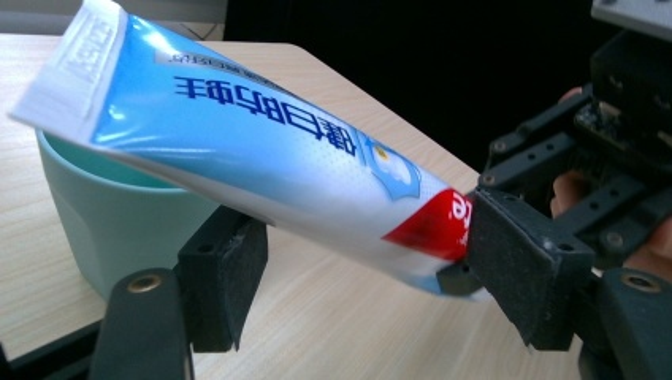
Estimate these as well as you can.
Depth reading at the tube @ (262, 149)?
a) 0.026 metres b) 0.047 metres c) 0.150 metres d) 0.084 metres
d
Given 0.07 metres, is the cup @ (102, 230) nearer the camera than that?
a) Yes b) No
b
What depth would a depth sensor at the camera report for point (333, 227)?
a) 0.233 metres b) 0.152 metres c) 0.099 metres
c
